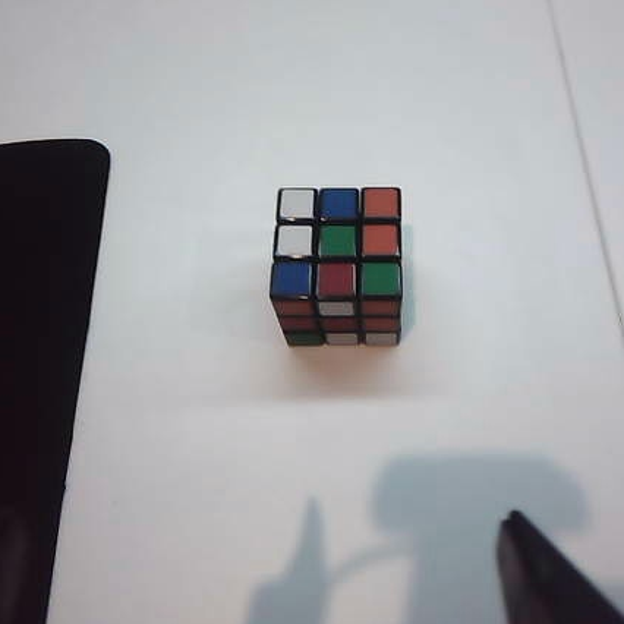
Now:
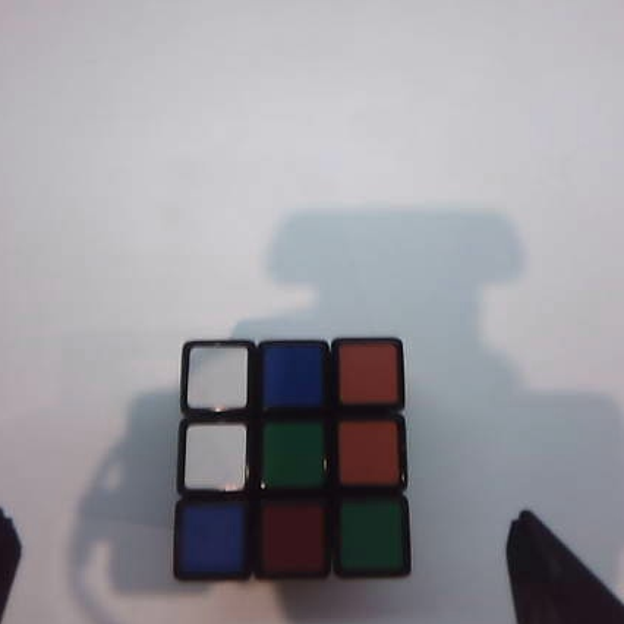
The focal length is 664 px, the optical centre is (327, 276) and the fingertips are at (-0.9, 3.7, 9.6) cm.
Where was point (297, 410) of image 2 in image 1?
[340, 220]
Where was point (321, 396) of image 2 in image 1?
[354, 213]
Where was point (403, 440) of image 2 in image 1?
[399, 234]
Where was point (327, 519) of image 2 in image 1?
[356, 271]
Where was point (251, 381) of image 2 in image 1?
[315, 206]
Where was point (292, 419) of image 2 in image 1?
[337, 224]
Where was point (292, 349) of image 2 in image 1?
[338, 192]
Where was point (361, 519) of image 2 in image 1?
[375, 271]
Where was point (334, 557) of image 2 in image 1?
[360, 289]
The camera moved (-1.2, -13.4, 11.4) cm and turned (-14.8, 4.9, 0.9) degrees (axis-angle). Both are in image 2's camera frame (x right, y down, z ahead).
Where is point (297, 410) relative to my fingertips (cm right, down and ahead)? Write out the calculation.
Same point in image 1: (340, 220)
Lens distortion: small
Without the rotation = (340, 220) rotated by (14.8, -4.9, -0.9) degrees = (280, 39)
Shift in y = 39 - 410 = -371 px
Pixels from centre = 39 - 276 = -237 px
Depth = (focal length * move down - pixels from centre * move ahead) / shift = (664 * (-13.4) - (-237) * 11.4) / (-371) = (-8897.6 - (-2701.8)) / (-371) = -6195.8 / (-371) = 16.7 cm
Right of the camera = (x - centre x) * depth / focal length = (297 - 327) * 16.7 / 664 = -0.8 cm
Down from the camera = (y - centre y) * depth / focal length = (410 - 276) * 16.7 / 664 = 3.4 cm
From the fingertips = (right, down, depth) - fingertips = (-0.8, 3.4, 16.7) - (-0.9, 3.7, 9.6) = (0.1, -0.3, 7.1) cm
Between the fingers? no
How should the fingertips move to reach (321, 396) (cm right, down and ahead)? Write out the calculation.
Same point in image 1: (354, 213)
Lens distortion: small
Without the rotation = (354, 213) rotated by (14.8, -4.9, -0.9) degrees = (294, 31)
Shift in y = 31 - 396 = -365 px
Pixels from centre = 31 - 276 = -245 px
Depth = (focal length * move down - pixels from centre * move ahead) / shift = (664 * (-13.4) - (-245) * 11.4) / (-365) = (-8897.6 - (-2793)) / (-365) = -6104.6 / (-365) = 16.7 cm
Right of the camera = (x - centre x) * depth / focal length = (321 - 327) * 16.7 / 664 = -0.2 cm
Down from the camera = (y - centre y) * depth / focal length = (396 - 276) * 16.7 / 664 = 3.0 cm
From the fingertips = (right, down, depth) - fingertips = (-0.2, 3.0, 16.7) - (-0.9, 3.7, 9.6) = (0.7, -0.7, 7.1) cm
Between the fingers? no
